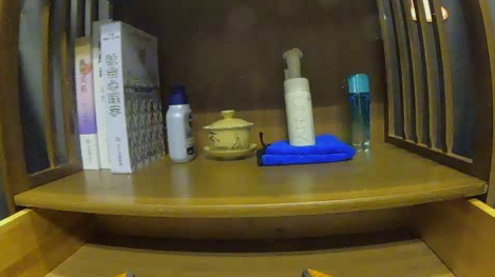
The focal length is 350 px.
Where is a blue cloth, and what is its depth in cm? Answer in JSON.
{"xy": [330, 150], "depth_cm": 49.5}
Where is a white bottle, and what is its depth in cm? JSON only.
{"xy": [181, 141], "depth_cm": 56.1}
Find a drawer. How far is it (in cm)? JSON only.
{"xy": [448, 260], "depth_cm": 30.8}
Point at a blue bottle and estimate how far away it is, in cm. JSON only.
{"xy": [359, 86], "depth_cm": 54.4}
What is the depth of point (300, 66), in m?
0.596
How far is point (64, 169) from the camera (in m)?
0.490
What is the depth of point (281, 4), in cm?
64.3
